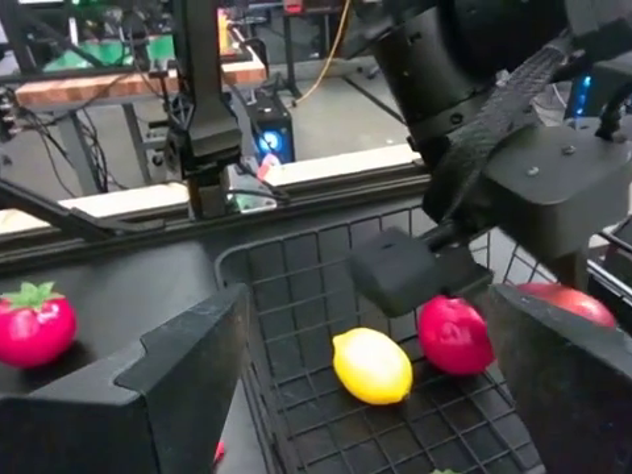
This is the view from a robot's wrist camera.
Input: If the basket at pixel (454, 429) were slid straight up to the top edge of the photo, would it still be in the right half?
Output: Yes.
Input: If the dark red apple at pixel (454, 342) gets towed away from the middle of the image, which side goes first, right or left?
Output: Right.
